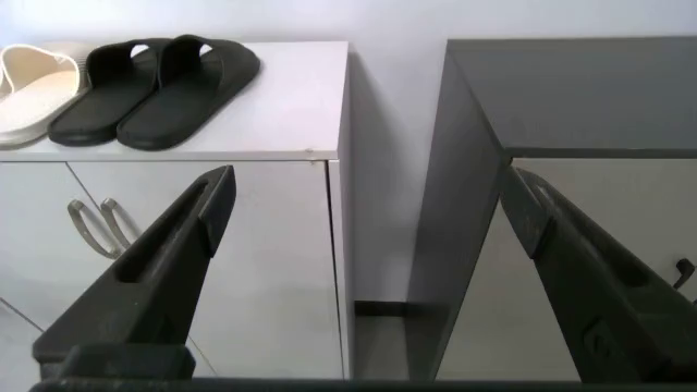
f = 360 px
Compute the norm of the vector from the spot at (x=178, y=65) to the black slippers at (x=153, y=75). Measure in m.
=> 0.036m
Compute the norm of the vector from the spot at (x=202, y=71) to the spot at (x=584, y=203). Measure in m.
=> 0.436m
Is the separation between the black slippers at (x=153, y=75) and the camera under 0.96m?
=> Yes
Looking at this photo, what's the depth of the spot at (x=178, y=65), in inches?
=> 15.7in
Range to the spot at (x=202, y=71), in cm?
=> 40.8cm
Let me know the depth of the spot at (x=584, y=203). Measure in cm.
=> 35.3cm
